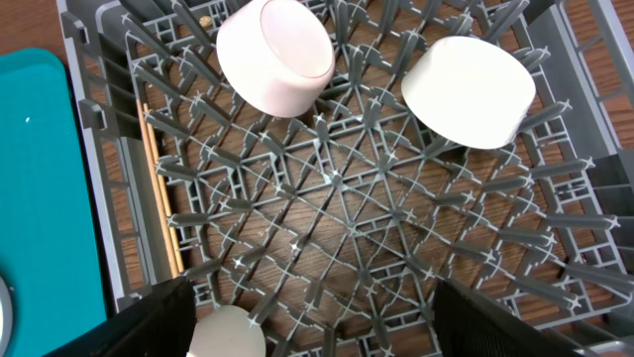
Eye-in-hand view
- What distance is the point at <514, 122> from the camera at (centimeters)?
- Roughly 27.4 cm
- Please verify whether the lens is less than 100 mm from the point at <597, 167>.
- No
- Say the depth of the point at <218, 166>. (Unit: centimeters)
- Roughly 38.6 cm
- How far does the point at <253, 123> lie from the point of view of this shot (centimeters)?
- Roughly 39.0 cm
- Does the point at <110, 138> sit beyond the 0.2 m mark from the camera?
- Yes
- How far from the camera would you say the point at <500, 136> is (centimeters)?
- Roughly 27.7 cm
